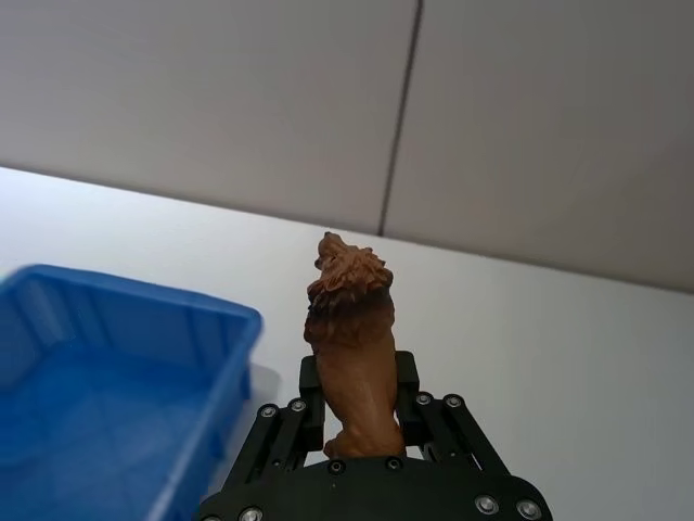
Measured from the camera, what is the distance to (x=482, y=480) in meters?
0.11

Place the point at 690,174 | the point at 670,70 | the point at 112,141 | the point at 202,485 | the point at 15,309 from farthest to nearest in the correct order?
the point at 112,141 > the point at 690,174 > the point at 670,70 > the point at 15,309 > the point at 202,485

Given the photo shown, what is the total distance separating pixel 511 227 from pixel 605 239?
3.91 inches

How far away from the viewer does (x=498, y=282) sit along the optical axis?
45.3 centimetres

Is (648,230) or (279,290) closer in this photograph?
(279,290)

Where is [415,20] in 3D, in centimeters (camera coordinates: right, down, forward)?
(6.2, -21.0, 37.0)

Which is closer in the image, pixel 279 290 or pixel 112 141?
pixel 279 290

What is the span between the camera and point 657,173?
406 millimetres

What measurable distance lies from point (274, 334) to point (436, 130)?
0.25 m

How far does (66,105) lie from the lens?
0.48m

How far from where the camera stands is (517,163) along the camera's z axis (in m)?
0.43

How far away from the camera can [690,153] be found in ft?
1.28

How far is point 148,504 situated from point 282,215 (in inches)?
13.21

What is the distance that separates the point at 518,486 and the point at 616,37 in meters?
0.39

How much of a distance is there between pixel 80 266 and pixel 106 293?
0.490ft

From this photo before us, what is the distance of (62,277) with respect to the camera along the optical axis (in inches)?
11.57

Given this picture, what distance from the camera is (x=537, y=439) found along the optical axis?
31.3 cm

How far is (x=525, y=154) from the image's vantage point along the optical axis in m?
0.42

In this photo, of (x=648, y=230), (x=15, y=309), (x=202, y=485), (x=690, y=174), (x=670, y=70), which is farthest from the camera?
(x=648, y=230)

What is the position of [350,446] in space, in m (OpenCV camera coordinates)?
(0.002, 0.062, 0.143)

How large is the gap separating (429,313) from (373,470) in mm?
305

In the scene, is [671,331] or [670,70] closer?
[670,70]

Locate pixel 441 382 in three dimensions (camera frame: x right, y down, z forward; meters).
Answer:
(0.079, 0.098, 0.345)
